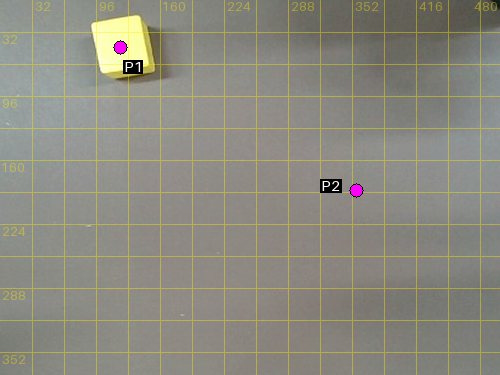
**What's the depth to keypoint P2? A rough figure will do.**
55 cm.

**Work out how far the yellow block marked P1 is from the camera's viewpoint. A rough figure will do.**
48 cm.

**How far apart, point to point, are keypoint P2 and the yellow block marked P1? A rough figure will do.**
30 cm.

